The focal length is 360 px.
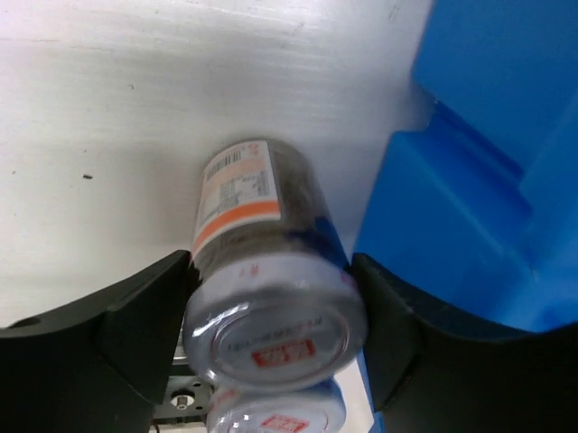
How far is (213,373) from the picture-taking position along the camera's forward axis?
0.379ft

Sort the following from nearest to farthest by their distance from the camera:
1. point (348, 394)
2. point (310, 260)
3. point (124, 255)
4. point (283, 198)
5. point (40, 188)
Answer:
point (310, 260)
point (283, 198)
point (40, 188)
point (124, 255)
point (348, 394)

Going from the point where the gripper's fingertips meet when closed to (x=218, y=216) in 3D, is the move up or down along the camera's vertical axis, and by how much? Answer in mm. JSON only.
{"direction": "up", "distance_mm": 18}

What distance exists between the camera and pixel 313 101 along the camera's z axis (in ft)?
0.54

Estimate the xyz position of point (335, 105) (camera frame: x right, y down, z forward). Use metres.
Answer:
(0.025, -0.054, 0.166)

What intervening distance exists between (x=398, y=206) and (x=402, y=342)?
0.09m

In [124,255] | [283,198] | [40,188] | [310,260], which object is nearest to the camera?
[310,260]

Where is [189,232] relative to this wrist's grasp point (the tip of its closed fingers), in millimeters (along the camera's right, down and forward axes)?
(-48, -10, 52)

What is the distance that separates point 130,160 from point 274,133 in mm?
71

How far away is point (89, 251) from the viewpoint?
0.20m

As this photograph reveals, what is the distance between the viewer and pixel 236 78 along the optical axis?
153 millimetres

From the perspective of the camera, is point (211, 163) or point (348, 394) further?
point (348, 394)

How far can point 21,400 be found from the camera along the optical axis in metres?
0.06

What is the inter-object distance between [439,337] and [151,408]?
0.300 ft

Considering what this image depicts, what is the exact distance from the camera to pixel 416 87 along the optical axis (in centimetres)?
16.5

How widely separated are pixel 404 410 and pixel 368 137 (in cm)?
12.9

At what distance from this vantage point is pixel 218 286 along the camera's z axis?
10.4 centimetres

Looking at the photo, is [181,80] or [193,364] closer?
[193,364]

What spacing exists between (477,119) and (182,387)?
0.935 ft

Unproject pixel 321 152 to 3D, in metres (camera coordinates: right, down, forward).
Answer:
(0.020, -0.034, 0.180)

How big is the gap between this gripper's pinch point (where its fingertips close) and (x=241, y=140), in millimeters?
61

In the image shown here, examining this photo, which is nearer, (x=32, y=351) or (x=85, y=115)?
(x=32, y=351)

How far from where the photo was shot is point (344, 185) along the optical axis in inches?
7.65

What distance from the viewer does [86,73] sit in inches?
5.69

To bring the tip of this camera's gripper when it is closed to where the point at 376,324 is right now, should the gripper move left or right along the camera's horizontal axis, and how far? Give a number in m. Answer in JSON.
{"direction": "right", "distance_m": 0.035}

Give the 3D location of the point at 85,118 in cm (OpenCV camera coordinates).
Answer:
(-8.7, -4.5, 15.6)

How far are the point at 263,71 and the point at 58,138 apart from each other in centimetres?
9.8
